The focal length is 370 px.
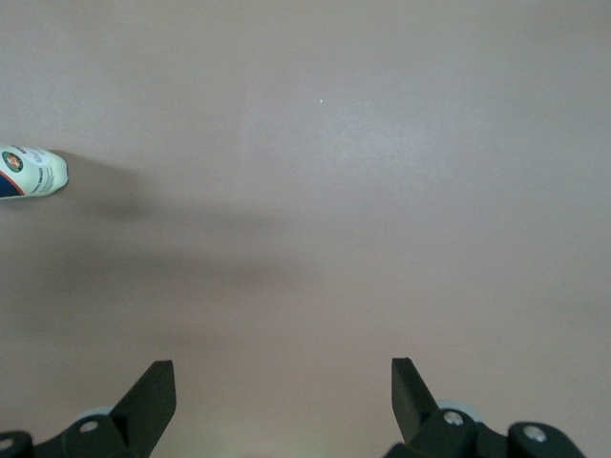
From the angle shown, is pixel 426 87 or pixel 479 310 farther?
pixel 479 310

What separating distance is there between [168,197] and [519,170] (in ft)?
1.87

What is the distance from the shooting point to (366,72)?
568mm

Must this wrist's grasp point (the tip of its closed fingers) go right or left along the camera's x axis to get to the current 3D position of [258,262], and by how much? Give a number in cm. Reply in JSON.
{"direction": "left", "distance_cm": 7.1}

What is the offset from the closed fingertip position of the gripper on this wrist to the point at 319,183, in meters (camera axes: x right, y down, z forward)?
(0.029, -0.135, 0.430)

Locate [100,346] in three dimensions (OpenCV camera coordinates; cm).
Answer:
(-35.8, 20.1, 63.3)

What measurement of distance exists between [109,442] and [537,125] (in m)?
0.68

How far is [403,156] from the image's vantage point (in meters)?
0.59

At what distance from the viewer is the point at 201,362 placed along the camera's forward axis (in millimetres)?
641

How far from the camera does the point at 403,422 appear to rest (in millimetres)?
129

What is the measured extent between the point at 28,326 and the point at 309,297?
484 mm

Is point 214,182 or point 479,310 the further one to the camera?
point 479,310

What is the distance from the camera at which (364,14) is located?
55.4 centimetres

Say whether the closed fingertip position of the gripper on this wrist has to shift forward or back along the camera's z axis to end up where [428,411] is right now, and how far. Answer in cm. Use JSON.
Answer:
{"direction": "back", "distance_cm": 5.1}

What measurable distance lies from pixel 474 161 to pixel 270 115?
13.11 inches

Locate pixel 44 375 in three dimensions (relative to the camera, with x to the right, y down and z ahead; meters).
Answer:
(-0.460, 0.254, 0.639)

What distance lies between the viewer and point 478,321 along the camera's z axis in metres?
0.64

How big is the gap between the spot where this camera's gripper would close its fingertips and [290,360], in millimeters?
507

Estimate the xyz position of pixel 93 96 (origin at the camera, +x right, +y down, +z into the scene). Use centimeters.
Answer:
(-33.2, -20.7, 56.6)

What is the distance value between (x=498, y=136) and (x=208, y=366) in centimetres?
61.8

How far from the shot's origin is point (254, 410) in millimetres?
657

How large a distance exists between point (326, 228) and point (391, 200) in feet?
0.38

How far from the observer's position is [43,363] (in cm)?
63.6

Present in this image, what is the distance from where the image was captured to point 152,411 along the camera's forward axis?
12.7 centimetres
